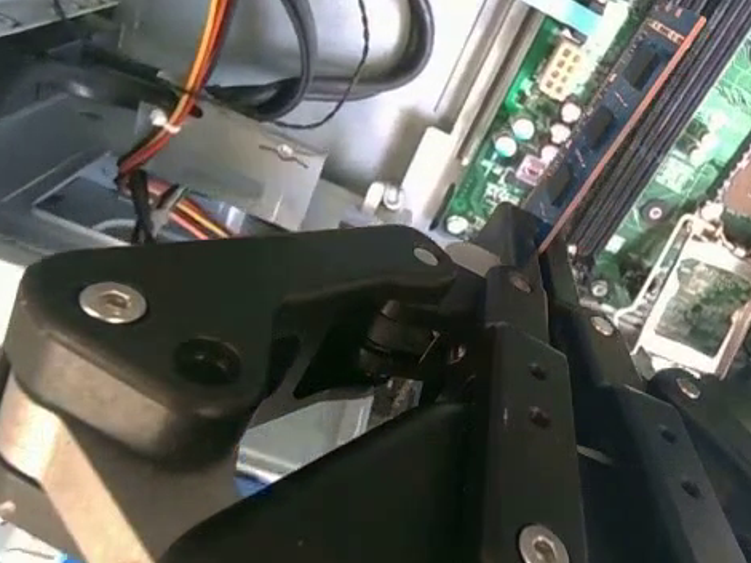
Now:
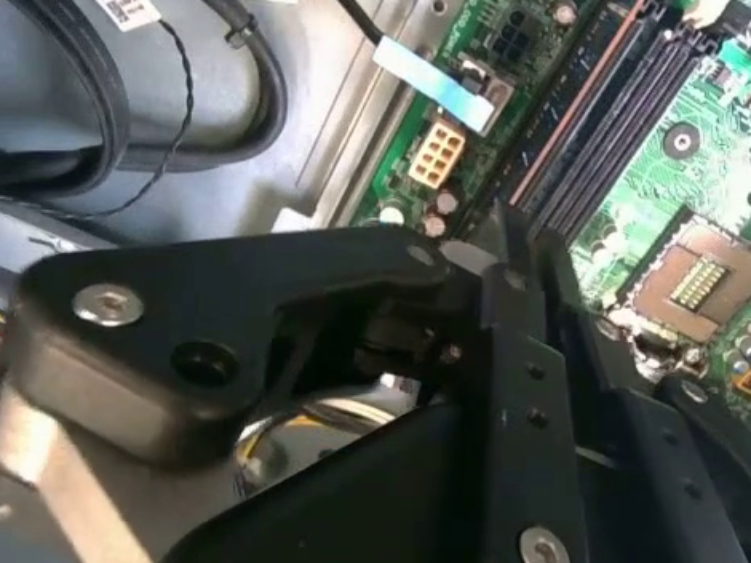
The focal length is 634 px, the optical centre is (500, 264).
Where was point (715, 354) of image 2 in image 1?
out of view
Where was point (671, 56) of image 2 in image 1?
out of view
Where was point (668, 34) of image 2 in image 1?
out of view
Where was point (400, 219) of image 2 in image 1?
[530, 129]
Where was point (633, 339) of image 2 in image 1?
[722, 232]
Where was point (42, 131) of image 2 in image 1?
[235, 72]
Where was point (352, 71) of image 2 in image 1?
[485, 7]
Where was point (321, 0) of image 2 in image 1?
out of view
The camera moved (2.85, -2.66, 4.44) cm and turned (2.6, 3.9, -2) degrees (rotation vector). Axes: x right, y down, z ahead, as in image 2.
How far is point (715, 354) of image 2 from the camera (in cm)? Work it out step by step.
In image 1: out of view, so can't triangulate
Depth ≈ 24.2 cm
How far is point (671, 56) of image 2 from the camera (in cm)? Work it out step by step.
In image 1: out of view, so can't triangulate
Depth ≈ 18.3 cm
